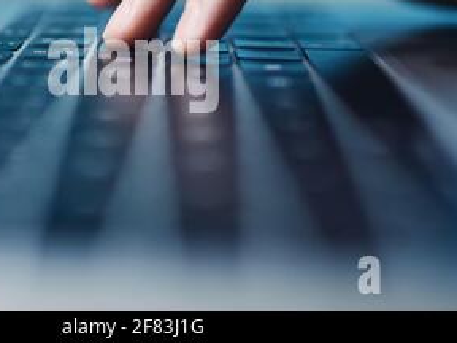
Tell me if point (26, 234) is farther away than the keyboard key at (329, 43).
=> No.
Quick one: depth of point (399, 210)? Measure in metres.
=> 0.214 metres.
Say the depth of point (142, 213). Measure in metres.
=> 0.212 metres.
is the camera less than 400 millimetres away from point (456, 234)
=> Yes.
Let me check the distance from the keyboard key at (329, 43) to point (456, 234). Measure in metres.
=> 0.107 metres.
